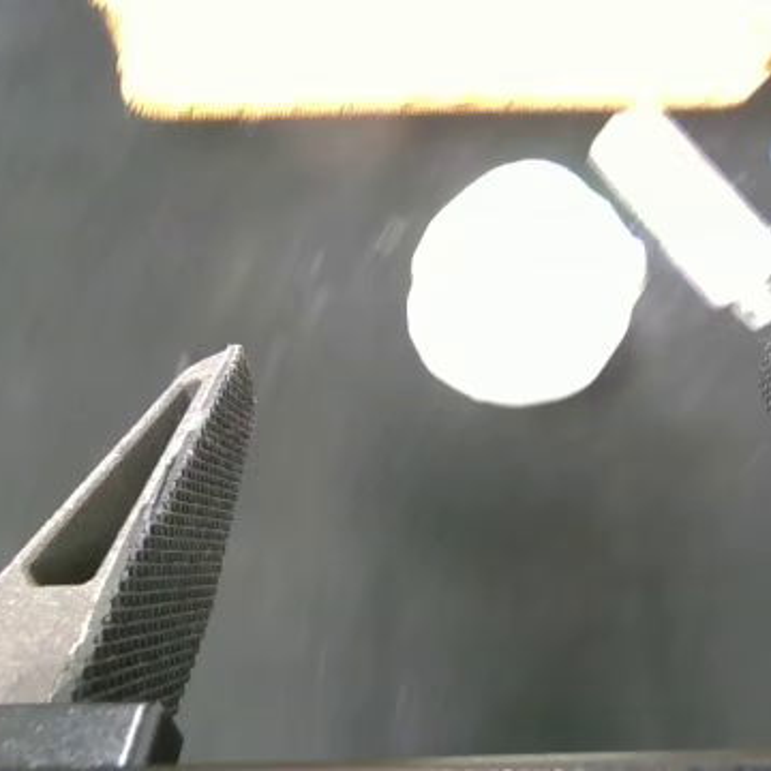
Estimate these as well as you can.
Judging by the image, how wide do you think the white dish is?

11.0 centimeters

